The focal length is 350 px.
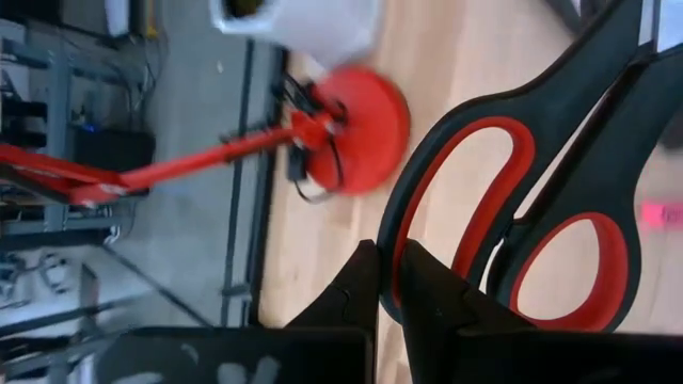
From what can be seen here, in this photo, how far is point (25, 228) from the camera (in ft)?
7.464

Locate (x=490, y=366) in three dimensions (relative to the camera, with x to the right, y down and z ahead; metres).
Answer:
(0.018, 0.021, 0.043)

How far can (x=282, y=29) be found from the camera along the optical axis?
32.9 cm

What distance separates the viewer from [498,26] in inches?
12.50

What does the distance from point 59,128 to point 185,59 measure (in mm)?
948

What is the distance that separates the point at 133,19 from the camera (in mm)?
2489

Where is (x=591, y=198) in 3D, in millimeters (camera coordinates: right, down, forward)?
(74, 1, 102)

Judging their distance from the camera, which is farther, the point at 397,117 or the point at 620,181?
the point at 397,117

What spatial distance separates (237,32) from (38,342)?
346.1 centimetres

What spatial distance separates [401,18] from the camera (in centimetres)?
37.6

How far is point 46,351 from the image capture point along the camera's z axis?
2481 millimetres

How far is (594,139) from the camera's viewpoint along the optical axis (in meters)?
0.098

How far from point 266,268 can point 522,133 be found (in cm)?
46.3

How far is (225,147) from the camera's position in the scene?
342 mm

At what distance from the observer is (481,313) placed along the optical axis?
6.2 centimetres

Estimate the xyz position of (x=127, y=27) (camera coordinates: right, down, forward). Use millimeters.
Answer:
(-1563, -1215, 2461)

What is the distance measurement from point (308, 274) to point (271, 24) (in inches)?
11.81

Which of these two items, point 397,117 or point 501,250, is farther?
point 397,117

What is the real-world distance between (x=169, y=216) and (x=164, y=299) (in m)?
0.604

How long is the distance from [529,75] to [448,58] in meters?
0.080

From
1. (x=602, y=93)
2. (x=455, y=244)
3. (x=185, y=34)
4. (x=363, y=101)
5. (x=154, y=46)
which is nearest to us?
(x=602, y=93)

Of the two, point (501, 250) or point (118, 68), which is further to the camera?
point (118, 68)

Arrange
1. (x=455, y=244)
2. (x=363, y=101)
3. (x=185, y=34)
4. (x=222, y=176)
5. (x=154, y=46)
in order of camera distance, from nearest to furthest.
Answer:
(x=455, y=244) → (x=363, y=101) → (x=222, y=176) → (x=185, y=34) → (x=154, y=46)
